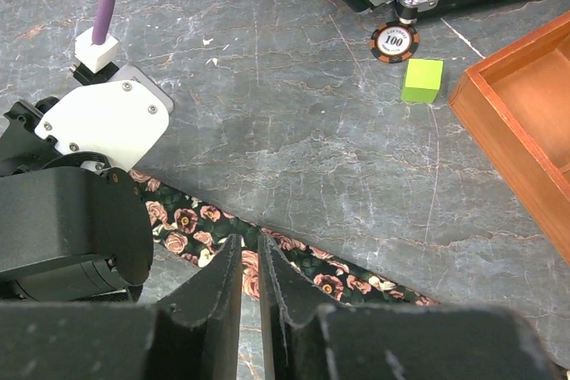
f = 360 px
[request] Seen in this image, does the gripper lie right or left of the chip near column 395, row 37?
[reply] left
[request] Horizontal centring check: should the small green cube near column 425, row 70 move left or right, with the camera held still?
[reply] left
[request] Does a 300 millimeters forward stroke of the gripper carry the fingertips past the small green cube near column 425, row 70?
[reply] yep
